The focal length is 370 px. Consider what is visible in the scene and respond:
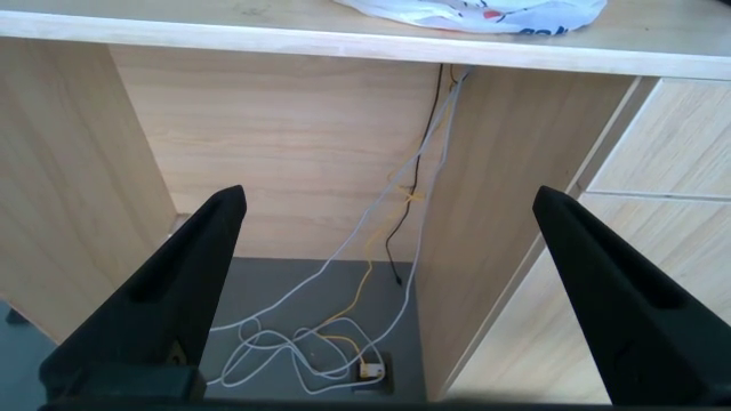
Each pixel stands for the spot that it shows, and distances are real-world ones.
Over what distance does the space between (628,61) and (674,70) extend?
0.042 metres

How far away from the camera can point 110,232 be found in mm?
694

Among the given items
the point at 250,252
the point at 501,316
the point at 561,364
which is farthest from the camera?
the point at 250,252

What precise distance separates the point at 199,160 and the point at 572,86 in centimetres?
75.5

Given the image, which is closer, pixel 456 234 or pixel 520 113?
pixel 520 113

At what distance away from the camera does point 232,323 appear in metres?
1.022

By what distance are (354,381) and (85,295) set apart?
632mm

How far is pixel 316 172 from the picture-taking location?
2.923 ft

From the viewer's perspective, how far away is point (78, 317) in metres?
0.627

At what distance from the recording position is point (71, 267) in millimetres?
600

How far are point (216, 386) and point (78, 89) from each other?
726 millimetres

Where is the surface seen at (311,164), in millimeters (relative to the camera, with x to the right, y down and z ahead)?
(-126, -121, 872)

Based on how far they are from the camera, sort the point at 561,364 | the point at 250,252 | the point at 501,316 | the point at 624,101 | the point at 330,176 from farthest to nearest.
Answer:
the point at 250,252, the point at 330,176, the point at 561,364, the point at 501,316, the point at 624,101

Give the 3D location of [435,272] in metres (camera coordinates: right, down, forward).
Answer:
(0.171, 0.135, 0.904)

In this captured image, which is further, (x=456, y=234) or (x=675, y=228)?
(x=456, y=234)

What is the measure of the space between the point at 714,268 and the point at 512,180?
0.296 metres

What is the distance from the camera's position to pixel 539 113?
455mm

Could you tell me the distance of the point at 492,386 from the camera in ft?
2.563

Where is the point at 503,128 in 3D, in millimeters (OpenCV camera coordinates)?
(205, -131, 550)

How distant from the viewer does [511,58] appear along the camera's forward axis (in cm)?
29.0

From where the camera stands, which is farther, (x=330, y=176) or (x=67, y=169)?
(x=330, y=176)

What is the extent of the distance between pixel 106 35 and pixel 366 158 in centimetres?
62.3

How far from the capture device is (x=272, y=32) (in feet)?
0.877
